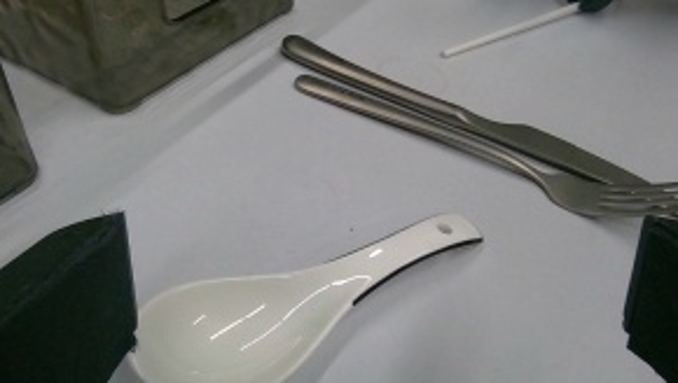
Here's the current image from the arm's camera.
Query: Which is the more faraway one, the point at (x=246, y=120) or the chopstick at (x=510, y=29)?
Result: the chopstick at (x=510, y=29)
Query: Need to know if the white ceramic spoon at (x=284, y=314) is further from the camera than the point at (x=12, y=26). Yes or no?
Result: no
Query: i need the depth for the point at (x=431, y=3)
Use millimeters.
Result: approx. 357 millimeters
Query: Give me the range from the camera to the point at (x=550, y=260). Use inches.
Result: approx. 8.0 inches
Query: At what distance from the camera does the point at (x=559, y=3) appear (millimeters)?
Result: approx. 384 millimeters
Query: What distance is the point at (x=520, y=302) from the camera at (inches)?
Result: approx. 7.4 inches
